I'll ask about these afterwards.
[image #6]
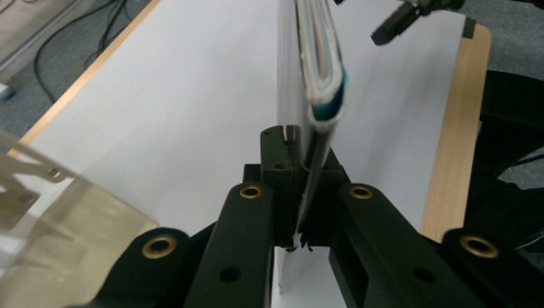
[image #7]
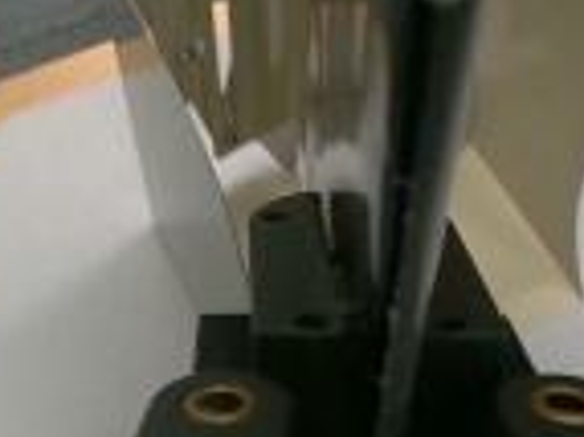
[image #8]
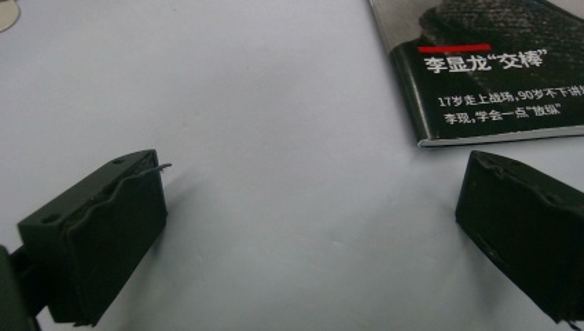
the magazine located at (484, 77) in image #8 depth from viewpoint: 5 inches.
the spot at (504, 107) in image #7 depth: 16 inches.
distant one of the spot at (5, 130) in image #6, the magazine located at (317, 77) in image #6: The spot at (5, 130) in image #6.
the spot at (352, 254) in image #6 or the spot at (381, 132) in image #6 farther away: The spot at (381, 132) in image #6.
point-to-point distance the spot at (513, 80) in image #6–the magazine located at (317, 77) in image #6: 20 inches.
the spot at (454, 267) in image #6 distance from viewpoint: 2 inches.
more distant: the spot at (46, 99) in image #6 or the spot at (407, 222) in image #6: The spot at (46, 99) in image #6.
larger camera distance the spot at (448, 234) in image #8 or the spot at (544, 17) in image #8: The spot at (544, 17) in image #8.
